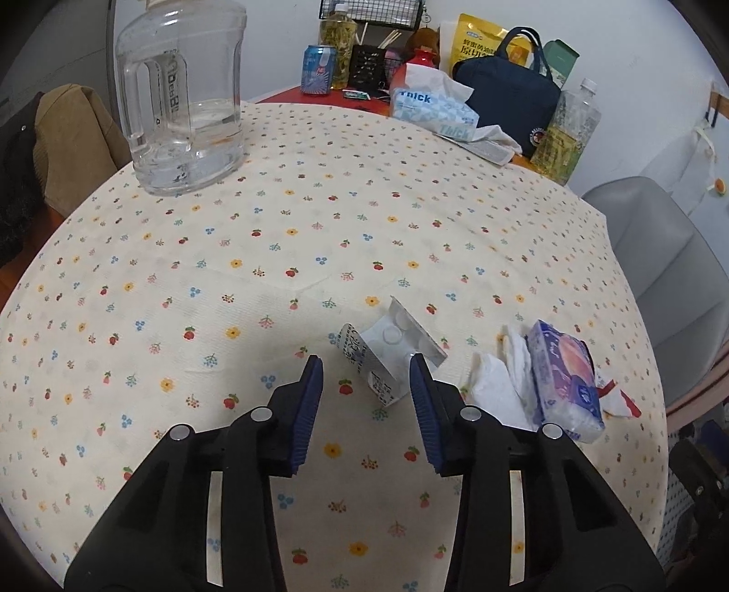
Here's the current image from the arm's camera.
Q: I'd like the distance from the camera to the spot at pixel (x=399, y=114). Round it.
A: About 37 cm from the camera.
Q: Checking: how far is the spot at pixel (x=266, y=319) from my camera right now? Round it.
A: I'd say 15 cm.
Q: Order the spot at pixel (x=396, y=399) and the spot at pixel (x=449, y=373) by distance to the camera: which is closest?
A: The spot at pixel (x=396, y=399) is nearer.
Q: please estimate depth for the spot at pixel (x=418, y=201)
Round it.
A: 24 cm from the camera.
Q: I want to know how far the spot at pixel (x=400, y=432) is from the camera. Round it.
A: It's roughly 12 cm from the lens.
